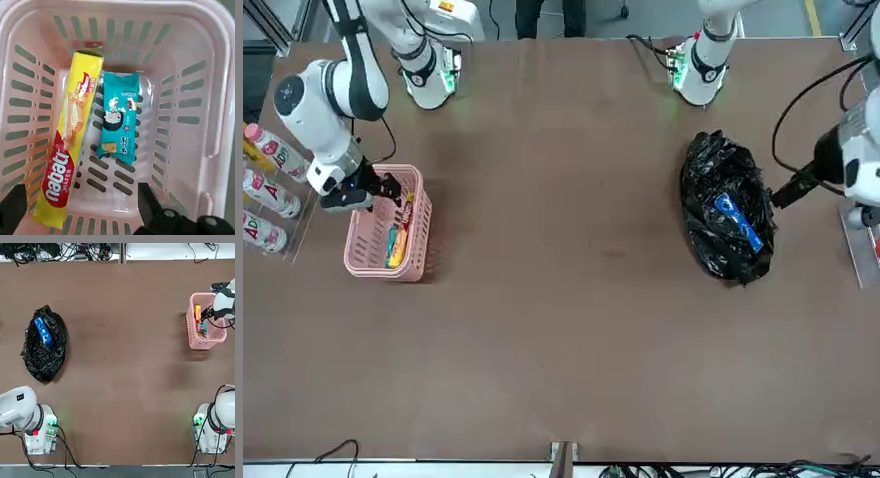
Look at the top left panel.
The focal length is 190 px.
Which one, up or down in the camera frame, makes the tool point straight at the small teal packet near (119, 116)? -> Shift up.
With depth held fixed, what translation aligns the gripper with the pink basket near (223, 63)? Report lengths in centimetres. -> Go 10.6 cm to the right and 9.7 cm up.
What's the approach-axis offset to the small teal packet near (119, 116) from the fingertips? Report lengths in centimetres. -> About 10.9 cm, forward only.
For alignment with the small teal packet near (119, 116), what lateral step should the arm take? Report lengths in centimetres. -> 4.3 cm to the right, roughly.
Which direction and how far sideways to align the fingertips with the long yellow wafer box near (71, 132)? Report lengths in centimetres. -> Should be 1.6 cm to the left.
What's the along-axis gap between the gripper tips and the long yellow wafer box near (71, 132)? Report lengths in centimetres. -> Around 5.1 cm to go.
